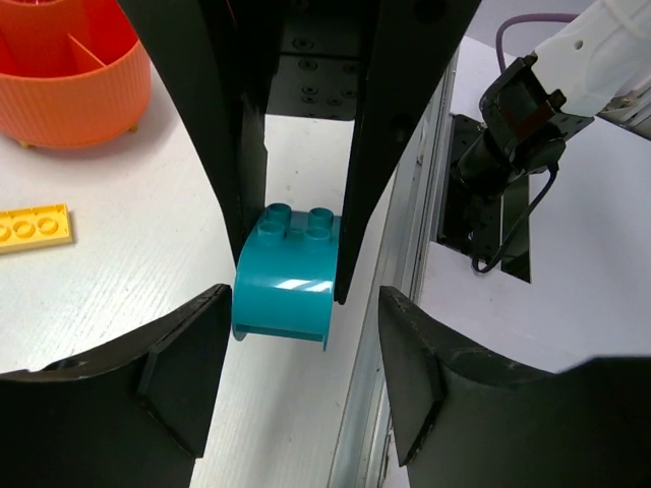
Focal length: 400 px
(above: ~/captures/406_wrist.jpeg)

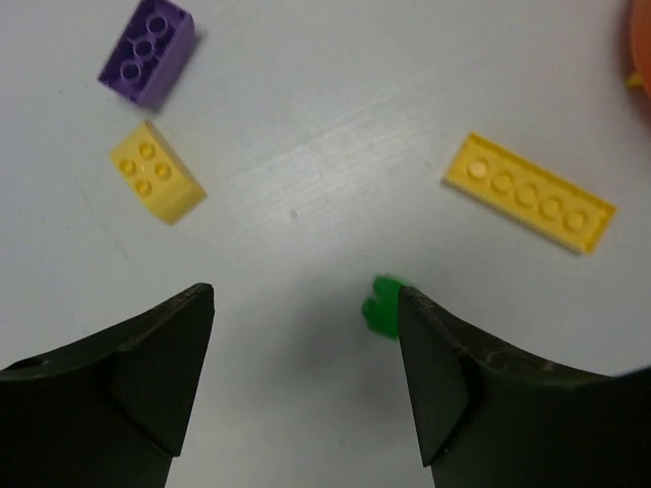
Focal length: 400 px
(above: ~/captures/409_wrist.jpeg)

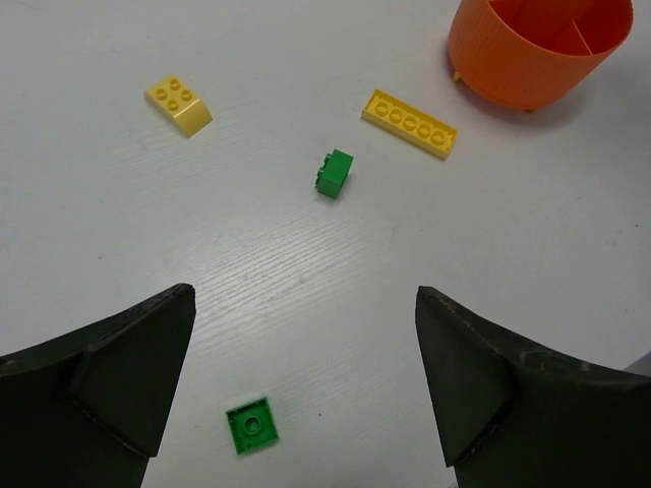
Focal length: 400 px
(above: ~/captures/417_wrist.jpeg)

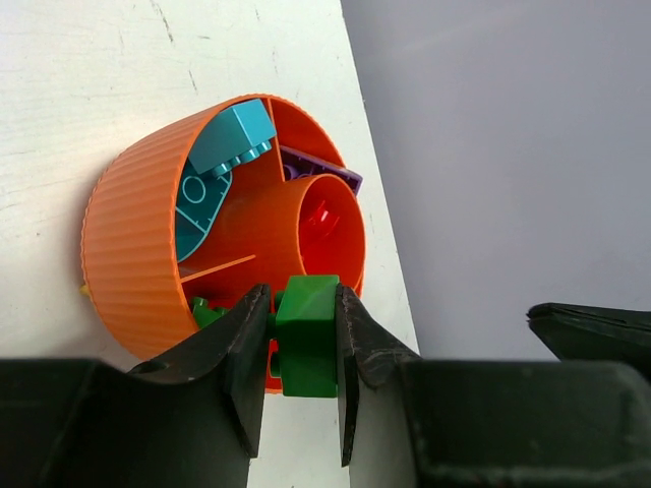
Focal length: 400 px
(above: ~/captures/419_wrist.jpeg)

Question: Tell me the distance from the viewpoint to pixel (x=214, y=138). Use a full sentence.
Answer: Measured from the camera, pixel (x=214, y=138) is 17.2 cm away.

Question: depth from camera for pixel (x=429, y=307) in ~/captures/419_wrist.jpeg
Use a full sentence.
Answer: From the lens, pixel (x=429, y=307) in ~/captures/419_wrist.jpeg is about 62.3 cm away.

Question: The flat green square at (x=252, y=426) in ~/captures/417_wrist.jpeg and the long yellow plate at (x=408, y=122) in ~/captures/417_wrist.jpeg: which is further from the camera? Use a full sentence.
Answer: Checking the flat green square at (x=252, y=426) in ~/captures/417_wrist.jpeg against the long yellow plate at (x=408, y=122) in ~/captures/417_wrist.jpeg, the farther from the camera turns out to be the long yellow plate.

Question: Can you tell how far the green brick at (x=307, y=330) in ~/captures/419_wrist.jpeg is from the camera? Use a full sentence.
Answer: From where the picture was taken, the green brick at (x=307, y=330) in ~/captures/419_wrist.jpeg is about 12.5 cm away.

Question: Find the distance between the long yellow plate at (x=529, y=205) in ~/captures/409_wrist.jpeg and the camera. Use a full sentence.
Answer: Along the camera's viewing axis, the long yellow plate at (x=529, y=205) in ~/captures/409_wrist.jpeg is 23.2 cm out.

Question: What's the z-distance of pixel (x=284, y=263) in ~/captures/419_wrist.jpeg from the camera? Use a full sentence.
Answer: Pixel (x=284, y=263) in ~/captures/419_wrist.jpeg has a depth from the camera of 17.2 cm.

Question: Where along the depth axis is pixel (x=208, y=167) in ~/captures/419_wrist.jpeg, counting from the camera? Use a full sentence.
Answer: From where the picture was taken, pixel (x=208, y=167) in ~/captures/419_wrist.jpeg is about 17.9 cm away.

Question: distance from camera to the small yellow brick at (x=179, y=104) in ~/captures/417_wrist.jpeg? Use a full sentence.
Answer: The depth at the small yellow brick at (x=179, y=104) in ~/captures/417_wrist.jpeg is 37.0 cm.

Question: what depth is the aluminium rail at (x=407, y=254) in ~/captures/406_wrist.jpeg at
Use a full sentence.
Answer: The distance from the camera to the aluminium rail at (x=407, y=254) in ~/captures/406_wrist.jpeg comes out to 40.8 cm.

